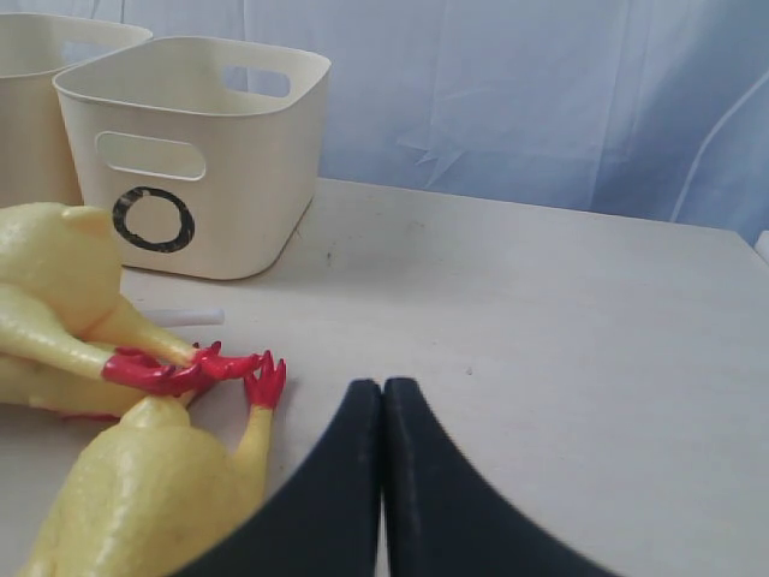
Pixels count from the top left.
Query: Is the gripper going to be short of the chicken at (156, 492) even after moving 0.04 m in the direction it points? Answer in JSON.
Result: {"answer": true}
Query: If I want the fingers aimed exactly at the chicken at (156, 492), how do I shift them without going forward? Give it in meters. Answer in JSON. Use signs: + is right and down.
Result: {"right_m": -0.086, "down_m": 0.091}
